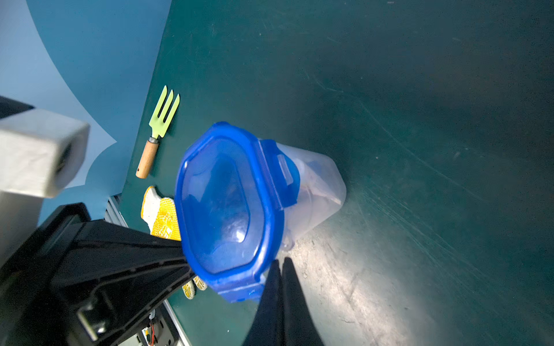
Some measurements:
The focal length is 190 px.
Camera-wise, the blue four-tabbed lid located at (227, 206) or the green garden fork located at (160, 126), which is closer?
Options: the blue four-tabbed lid | the green garden fork
Answer: the blue four-tabbed lid
Is the surface at (162, 312) less than 83 centimetres from the camera?
Options: Yes | No
Answer: Yes
Determine the distance from the green garden fork located at (160, 126) to the blue four-tabbed lid located at (227, 206).
Options: 38.8 centimetres | 19.4 centimetres
Answer: 38.8 centimetres
Which is farther away in this picture, the surface at (163, 80) or the surface at (421, 329)?
Options: the surface at (163, 80) | the surface at (421, 329)
Answer: the surface at (163, 80)
